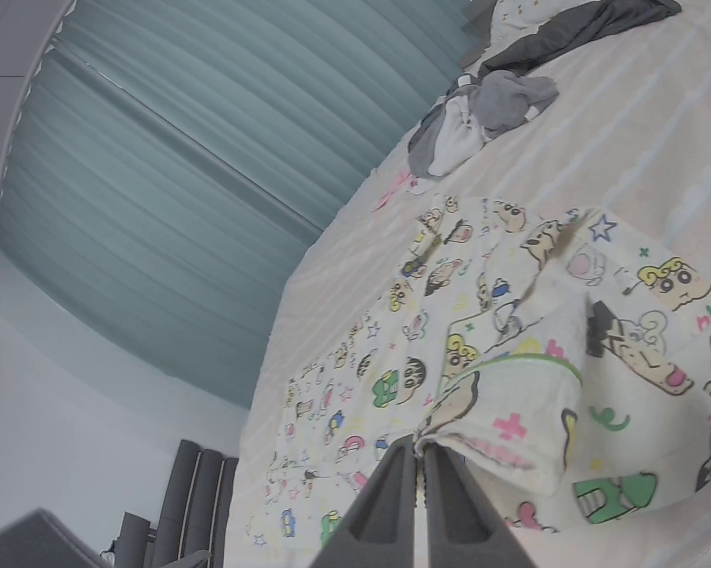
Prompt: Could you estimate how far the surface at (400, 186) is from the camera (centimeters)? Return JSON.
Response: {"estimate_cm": 71.8}

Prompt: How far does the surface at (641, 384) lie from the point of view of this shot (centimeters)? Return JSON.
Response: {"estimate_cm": 8.5}

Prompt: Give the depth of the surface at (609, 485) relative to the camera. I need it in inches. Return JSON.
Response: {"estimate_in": 2.9}

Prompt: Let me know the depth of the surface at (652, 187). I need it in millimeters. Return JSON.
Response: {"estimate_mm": 136}

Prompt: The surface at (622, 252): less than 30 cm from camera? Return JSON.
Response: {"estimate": true}

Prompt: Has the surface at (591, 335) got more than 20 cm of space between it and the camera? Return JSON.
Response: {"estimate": false}

